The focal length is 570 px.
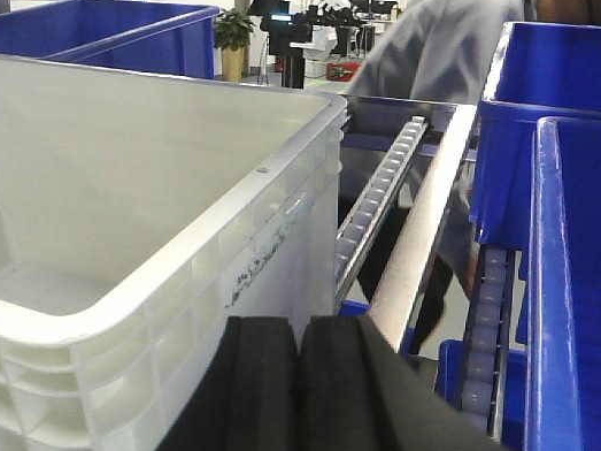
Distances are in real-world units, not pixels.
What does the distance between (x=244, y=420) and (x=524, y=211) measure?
0.60 m

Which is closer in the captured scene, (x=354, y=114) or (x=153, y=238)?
(x=153, y=238)

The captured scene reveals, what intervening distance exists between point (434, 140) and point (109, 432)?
911mm

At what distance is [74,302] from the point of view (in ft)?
1.79

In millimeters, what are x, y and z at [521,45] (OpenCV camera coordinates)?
(364, -297, 933)

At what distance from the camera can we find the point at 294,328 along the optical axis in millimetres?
411

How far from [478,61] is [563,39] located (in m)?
0.27

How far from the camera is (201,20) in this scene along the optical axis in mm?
1101

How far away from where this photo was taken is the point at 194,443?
0.08 metres

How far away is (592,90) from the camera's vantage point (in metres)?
0.89

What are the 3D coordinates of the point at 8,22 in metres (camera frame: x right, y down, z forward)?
(-0.521, -0.363, 1.004)

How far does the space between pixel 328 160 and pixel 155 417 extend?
20.8cm

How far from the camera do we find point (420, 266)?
57.6 cm

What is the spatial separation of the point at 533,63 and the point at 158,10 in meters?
0.75

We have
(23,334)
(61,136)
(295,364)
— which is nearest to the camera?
(295,364)

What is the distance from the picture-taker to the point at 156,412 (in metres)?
0.24

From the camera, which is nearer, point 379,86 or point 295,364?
point 295,364

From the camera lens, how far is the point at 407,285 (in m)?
0.55

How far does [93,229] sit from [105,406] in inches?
14.95

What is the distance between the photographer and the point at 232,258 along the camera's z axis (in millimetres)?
273

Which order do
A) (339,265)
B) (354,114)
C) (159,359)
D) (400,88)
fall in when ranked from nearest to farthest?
(159,359), (339,265), (354,114), (400,88)

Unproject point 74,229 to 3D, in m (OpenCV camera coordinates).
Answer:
(-0.228, 0.004, 0.573)
